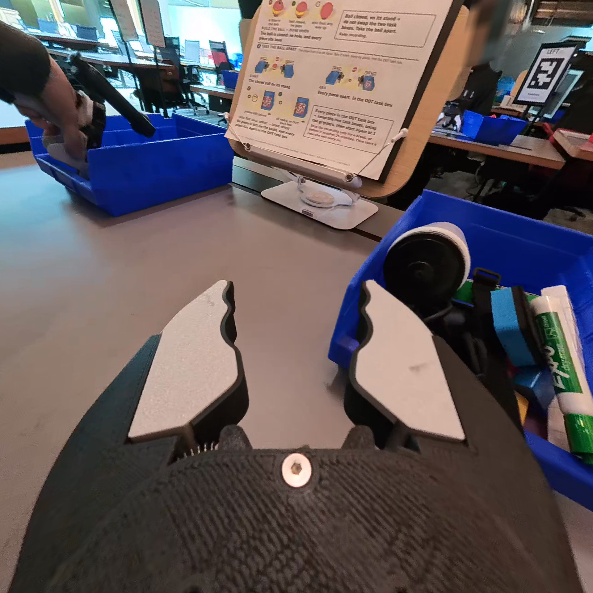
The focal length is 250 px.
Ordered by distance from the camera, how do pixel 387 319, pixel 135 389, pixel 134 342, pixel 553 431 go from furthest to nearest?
1. pixel 134 342
2. pixel 553 431
3. pixel 387 319
4. pixel 135 389

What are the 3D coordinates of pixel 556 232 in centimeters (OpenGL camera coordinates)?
(32.5, 8.0, -31.0)

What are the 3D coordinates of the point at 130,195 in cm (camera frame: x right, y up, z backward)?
(-27.5, 16.7, -41.3)

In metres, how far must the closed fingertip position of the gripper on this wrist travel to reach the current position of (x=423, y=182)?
2.198

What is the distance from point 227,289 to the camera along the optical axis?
0.115m

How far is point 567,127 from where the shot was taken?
171.5 centimetres

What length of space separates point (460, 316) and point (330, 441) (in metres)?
0.158

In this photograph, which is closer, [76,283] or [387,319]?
[387,319]

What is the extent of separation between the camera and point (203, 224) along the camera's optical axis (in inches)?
16.94

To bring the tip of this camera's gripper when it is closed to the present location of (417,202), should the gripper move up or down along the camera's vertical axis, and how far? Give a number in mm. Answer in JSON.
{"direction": "up", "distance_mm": 116}

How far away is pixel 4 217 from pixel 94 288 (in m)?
0.253

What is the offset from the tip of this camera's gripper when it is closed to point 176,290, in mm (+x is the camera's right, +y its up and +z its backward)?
(-147, 0, -161)

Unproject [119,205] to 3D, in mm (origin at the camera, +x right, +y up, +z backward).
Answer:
(-291, 149, -409)

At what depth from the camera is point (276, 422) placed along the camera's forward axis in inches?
8.10

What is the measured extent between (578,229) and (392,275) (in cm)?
352.3

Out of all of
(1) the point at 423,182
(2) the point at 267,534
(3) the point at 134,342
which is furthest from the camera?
(1) the point at 423,182

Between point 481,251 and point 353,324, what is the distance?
0.265 meters

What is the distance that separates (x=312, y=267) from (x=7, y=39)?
43.7cm

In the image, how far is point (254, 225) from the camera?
1.464 ft

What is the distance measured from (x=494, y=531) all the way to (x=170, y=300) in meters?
0.312

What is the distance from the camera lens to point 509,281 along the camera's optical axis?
1.174 feet

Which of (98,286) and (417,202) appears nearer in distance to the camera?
(98,286)

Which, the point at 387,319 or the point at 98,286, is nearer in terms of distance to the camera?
the point at 387,319

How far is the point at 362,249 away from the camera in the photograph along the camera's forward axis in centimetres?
42.2

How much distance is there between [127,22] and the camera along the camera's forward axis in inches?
80.57

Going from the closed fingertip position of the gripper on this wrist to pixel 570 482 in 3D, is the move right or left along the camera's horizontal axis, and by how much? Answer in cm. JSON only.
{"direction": "right", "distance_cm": 17.2}

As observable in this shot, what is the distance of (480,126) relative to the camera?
49.55 inches
